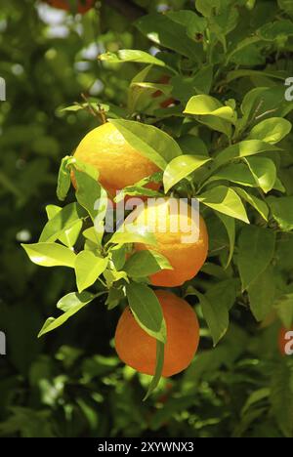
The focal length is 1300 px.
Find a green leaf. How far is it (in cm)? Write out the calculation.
Position in the image: (148, 142)
Endpoints: (111, 120), (176, 156)
Apparent span = sqrt((176 - 111)**2 + (156 - 120)**2) = 74 px
Real span ~ 6.4 cm
Distance = focal length * real span / apparent span = 1300 * 6.4 / 74 = 112.4 cm
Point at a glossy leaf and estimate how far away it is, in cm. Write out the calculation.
Position in the image: (255, 253)
Endpoints: (245, 289), (260, 228)
Apparent span = sqrt((260 - 245)**2 + (289 - 228)**2) = 63 px
Real span ~ 5.6 cm
Distance = focal length * real span / apparent span = 1300 * 5.6 / 63 = 115.6 cm
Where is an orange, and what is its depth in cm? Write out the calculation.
Position in the image: (114, 159)
Endpoints: (84, 137), (156, 188)
Apparent span = sqrt((156 - 84)**2 + (188 - 137)**2) = 88 px
Real span ~ 7.8 cm
Distance = focal length * real span / apparent span = 1300 * 7.8 / 88 = 115.2 cm
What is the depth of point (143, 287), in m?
1.09
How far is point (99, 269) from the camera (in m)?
1.06
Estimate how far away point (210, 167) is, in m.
1.16
